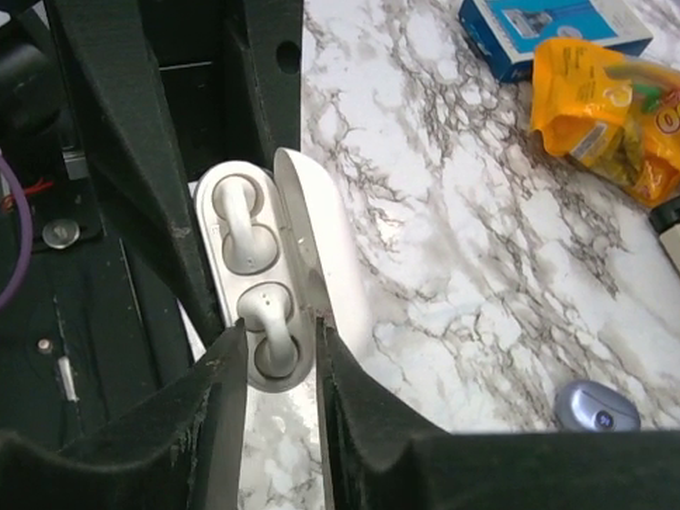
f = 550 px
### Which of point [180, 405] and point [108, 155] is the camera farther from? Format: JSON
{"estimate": "point [108, 155]"}

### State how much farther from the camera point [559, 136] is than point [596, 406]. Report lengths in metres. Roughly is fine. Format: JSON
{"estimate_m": 0.11}

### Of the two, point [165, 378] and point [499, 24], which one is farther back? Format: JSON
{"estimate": "point [499, 24]"}

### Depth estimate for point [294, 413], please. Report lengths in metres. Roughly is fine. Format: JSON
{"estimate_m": 0.43}

